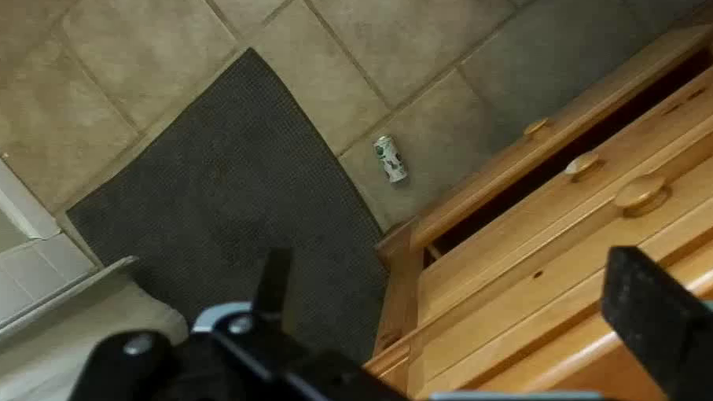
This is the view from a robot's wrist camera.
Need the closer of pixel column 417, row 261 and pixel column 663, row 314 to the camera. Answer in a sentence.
Of pixel column 417, row 261 and pixel column 663, row 314, the lower depth value goes to pixel column 663, row 314.

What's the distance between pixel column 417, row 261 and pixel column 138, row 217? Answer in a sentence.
The actual distance between pixel column 417, row 261 and pixel column 138, row 217 is close to 0.74 m.

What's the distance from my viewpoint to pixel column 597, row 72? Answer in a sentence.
As far as I can tell, pixel column 597, row 72 is 1.14 m from the camera.

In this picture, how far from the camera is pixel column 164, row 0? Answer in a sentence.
As far as I can tell, pixel column 164, row 0 is 1.22 m from the camera.

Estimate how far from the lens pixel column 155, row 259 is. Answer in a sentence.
From the lens, pixel column 155, row 259 is about 1.35 m away.

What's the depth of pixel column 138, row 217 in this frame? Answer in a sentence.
Pixel column 138, row 217 appears at a camera distance of 1.34 m.

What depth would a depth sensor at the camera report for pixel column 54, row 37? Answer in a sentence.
The image puts pixel column 54, row 37 at a depth of 1.28 m.

